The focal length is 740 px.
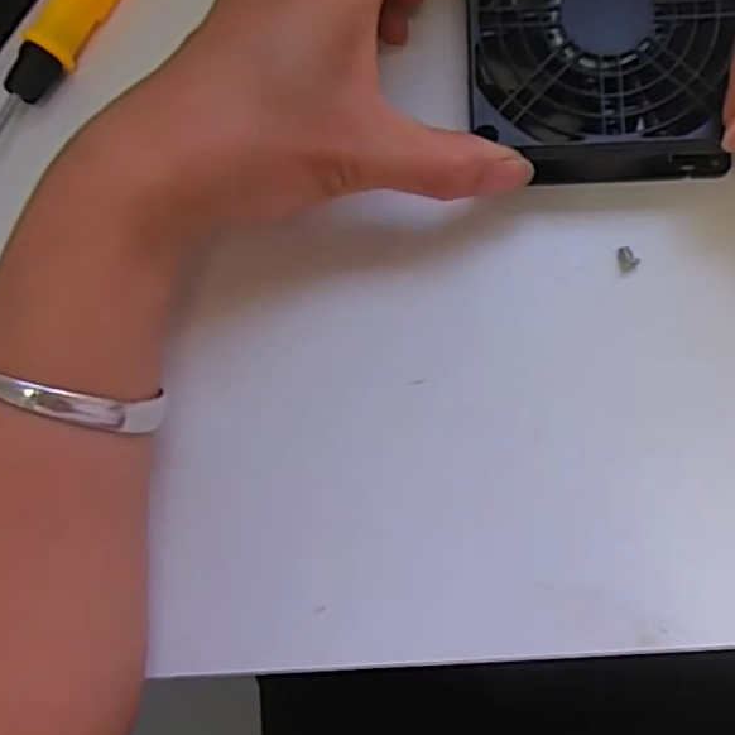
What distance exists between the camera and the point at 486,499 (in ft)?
0.840

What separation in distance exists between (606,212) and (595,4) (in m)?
0.067

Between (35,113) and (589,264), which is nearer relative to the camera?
(589,264)

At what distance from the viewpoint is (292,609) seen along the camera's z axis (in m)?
0.257

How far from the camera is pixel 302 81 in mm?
220

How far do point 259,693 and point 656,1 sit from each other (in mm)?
458

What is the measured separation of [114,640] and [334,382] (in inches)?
4.20

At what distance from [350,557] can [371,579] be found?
0.011 m

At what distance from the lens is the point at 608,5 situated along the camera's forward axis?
242 mm

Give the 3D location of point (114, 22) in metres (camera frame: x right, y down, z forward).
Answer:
(-0.093, -0.129, 0.304)

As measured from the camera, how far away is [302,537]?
0.857 ft

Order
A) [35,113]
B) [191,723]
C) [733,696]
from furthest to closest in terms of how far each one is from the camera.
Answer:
[191,723]
[733,696]
[35,113]

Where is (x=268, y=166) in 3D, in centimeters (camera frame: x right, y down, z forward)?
(-2.7, -5.8, 22.5)

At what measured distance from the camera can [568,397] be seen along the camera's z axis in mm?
255

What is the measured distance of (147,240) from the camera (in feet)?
0.735

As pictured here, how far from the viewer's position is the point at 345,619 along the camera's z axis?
0.257 meters

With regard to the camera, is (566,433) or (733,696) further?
(733,696)

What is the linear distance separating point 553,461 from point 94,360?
0.148 metres

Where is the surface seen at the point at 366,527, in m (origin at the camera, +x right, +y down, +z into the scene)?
(0.001, 0.056, 0.262)

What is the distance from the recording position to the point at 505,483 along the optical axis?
255mm

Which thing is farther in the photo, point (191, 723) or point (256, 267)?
point (191, 723)

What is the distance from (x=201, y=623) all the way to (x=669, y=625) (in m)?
0.158

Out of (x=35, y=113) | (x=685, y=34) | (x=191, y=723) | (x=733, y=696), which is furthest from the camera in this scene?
(x=191, y=723)
